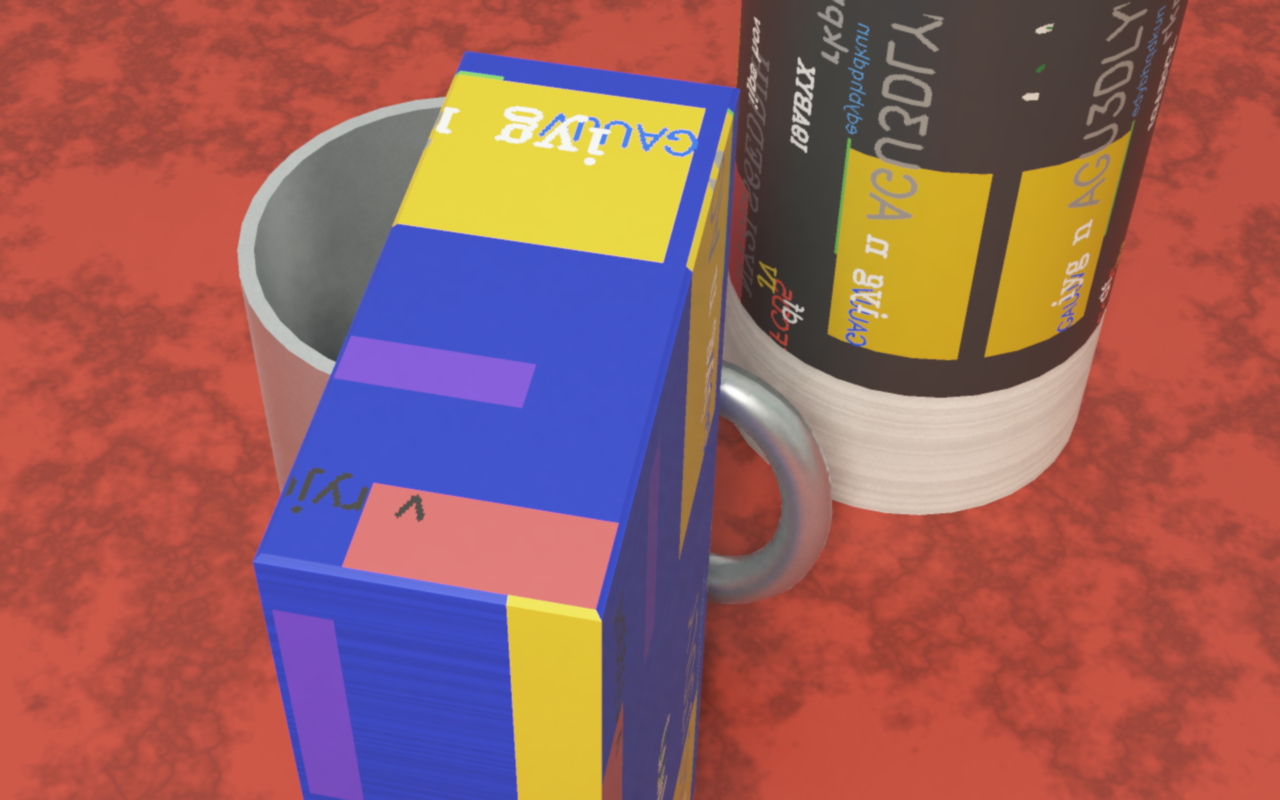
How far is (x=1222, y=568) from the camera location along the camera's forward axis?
44.8cm

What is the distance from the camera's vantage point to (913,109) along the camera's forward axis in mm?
372

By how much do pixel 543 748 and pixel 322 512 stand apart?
3.9cm

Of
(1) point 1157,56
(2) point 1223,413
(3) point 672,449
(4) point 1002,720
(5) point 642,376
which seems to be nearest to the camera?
(5) point 642,376

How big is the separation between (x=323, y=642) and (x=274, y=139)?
33.8 cm

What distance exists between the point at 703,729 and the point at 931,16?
156 mm

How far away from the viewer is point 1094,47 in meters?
0.363

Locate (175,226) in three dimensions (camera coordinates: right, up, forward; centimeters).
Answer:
(-12.1, 4.5, 51.9)

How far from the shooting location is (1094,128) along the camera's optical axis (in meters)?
0.380

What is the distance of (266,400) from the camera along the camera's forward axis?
38.2 centimetres

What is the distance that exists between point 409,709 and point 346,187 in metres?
0.190

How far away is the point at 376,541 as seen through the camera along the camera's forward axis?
8.57 inches

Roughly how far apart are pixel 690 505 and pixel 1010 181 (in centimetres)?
12.2

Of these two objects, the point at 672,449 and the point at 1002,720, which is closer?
the point at 672,449

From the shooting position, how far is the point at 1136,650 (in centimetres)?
43.3

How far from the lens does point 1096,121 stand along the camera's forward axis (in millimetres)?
379

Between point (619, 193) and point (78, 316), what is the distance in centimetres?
27.7

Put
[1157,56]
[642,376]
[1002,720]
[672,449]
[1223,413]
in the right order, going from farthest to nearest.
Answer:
[1223,413]
[1002,720]
[1157,56]
[672,449]
[642,376]

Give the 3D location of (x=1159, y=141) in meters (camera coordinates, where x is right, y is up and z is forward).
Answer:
(0.143, 0.071, 0.547)

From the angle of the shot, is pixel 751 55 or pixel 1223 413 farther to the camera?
pixel 1223 413

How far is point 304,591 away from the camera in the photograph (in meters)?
0.219

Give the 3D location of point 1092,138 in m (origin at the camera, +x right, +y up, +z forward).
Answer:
(0.087, 0.050, 0.382)

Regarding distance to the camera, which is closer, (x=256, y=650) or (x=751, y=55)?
(x=751, y=55)
